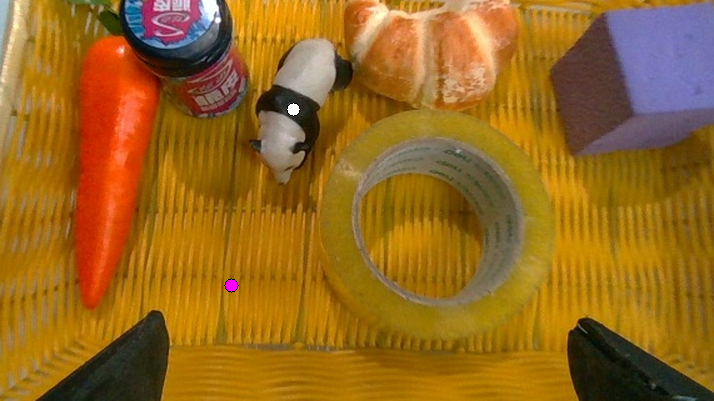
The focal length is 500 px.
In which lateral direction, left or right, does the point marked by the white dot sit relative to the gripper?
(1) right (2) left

2

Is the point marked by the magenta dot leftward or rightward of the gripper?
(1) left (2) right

1

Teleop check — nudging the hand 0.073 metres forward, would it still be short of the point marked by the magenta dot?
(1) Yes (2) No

1

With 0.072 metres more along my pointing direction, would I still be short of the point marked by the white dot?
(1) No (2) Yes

2

